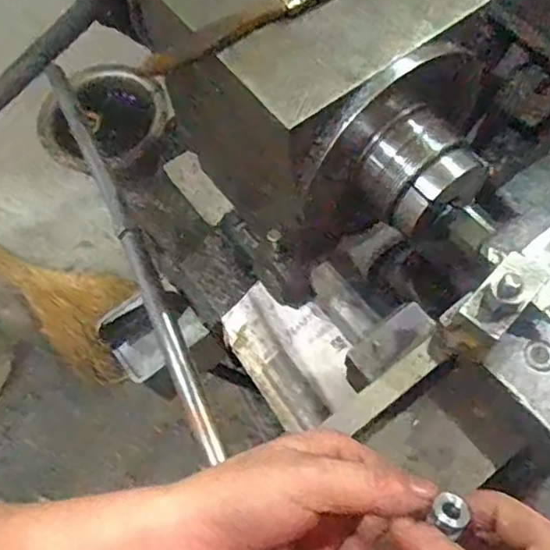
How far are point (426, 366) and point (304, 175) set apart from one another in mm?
145

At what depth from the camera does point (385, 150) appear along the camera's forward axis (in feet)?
1.25

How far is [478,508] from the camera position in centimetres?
26.1

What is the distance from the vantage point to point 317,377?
1.841ft

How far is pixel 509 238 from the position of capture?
46.8cm

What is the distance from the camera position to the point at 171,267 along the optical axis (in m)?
0.69

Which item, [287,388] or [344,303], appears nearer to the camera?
[344,303]

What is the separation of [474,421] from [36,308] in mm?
1214

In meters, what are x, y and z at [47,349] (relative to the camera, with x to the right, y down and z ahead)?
(-0.495, 0.162, 1.379)

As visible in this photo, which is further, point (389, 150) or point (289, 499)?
point (389, 150)

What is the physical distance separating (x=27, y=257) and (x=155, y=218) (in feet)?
3.90

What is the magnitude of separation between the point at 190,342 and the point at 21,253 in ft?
4.12

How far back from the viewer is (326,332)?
56.5 centimetres

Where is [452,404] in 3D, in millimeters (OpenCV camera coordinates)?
(117, 85, 406)

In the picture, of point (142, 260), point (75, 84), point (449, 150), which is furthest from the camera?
point (75, 84)

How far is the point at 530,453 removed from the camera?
15.22 inches

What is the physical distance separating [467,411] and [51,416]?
1214 millimetres

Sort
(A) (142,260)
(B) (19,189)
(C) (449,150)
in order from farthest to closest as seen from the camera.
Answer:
(B) (19,189), (A) (142,260), (C) (449,150)

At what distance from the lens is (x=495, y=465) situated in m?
0.39

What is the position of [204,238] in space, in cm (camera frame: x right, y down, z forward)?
(-7.7, -4.0, 68.1)

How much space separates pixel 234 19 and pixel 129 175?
33.4cm

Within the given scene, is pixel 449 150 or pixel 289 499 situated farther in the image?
pixel 449 150

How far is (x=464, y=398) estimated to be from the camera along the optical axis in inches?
15.97
